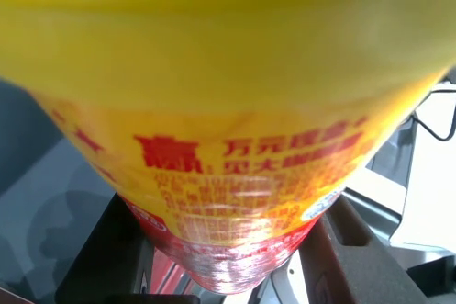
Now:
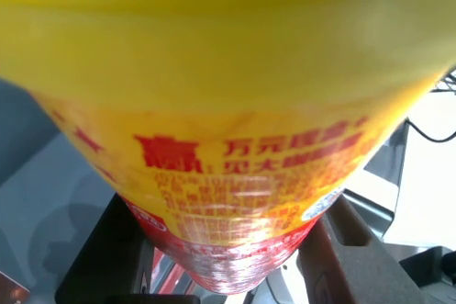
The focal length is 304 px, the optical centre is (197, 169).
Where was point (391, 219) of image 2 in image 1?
[398, 221]
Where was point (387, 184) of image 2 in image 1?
[394, 185]
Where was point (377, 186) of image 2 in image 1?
[384, 188]
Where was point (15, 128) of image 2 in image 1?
[17, 130]
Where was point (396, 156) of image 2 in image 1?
[403, 156]
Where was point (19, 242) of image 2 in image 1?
[25, 252]
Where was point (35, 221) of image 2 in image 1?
[40, 230]
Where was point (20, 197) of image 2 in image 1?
[24, 204]
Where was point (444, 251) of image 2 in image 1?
out of view
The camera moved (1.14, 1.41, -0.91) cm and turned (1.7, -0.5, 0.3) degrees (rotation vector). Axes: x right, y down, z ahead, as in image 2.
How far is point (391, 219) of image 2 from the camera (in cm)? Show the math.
Match in image 1: (398, 221)
Lens distortion: small
Corrected for the turn = (398, 221) rotated by (-1.7, 0.5, -0.3) degrees = (403, 230)
Disparity in x = 403 - 391 = 12 px
Pixels from centre = 403 - 197 = 206 px
Depth = (focal length * move right - pixels from centre * move ahead) / disparity = (304 * 1.14 - 206 * (-0.91)) / 12 = (346.56 - (-187.46)) / 12 = 534.02 / 12 = 44.5 cm
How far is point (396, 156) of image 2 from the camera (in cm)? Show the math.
Match in image 1: (403, 156)
Lens distortion: small
Corrected for the turn = (403, 156) rotated by (-1.7, 0.5, -0.3) degrees = (407, 164)
Disparity in x = 407 - 396 = 11 px
Pixels from centre = 407 - 197 = 210 px
Depth = (focal length * move right - pixels from centre * move ahead) / disparity = (304 * 1.14 - 210 * (-0.91)) / 11 = (346.56 - (-191.1)) / 11 = 537.66 / 11 = 48.9 cm
